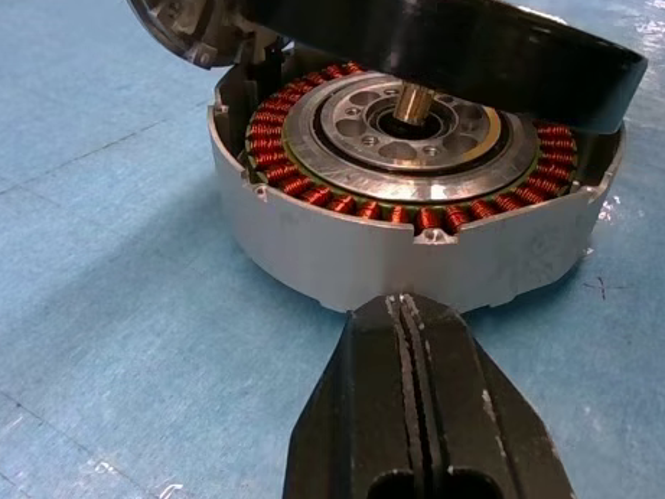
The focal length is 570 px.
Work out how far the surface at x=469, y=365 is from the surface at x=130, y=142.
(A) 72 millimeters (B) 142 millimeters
B
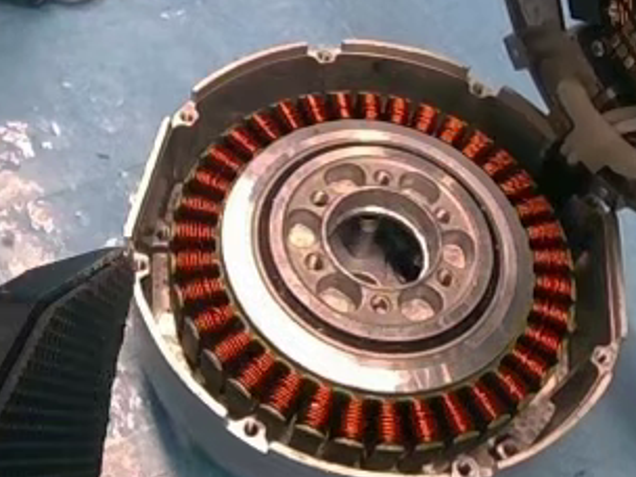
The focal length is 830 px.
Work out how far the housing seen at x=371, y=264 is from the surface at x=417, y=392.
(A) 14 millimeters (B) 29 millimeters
B
